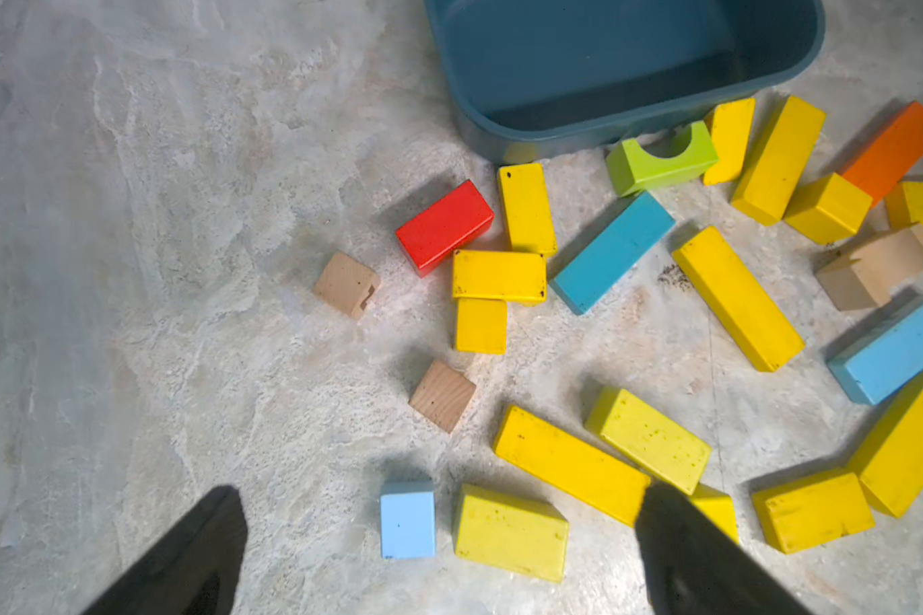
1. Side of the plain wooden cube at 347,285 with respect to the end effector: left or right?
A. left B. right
A
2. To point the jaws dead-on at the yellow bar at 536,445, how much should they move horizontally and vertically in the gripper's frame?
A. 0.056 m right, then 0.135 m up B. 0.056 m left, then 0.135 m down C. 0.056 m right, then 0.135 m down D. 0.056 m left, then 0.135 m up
C
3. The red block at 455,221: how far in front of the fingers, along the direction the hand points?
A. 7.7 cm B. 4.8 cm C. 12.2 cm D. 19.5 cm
D
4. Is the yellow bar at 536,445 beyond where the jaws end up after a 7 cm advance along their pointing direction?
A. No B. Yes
B
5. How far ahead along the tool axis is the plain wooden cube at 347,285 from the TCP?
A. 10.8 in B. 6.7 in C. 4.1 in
B
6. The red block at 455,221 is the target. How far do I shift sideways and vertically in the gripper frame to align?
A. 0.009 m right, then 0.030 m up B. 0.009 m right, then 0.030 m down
B
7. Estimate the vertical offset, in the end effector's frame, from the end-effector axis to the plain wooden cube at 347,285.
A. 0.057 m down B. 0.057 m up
A
